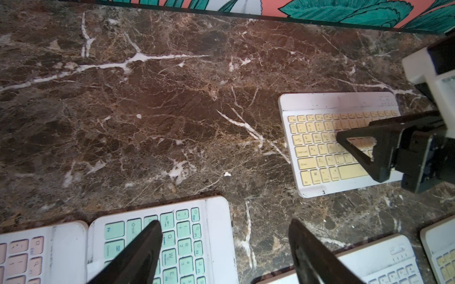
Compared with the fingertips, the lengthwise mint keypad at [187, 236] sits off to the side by 4.1 centimetres left.
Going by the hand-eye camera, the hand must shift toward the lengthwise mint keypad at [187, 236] down.
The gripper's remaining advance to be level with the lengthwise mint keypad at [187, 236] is 5.1 centimetres.
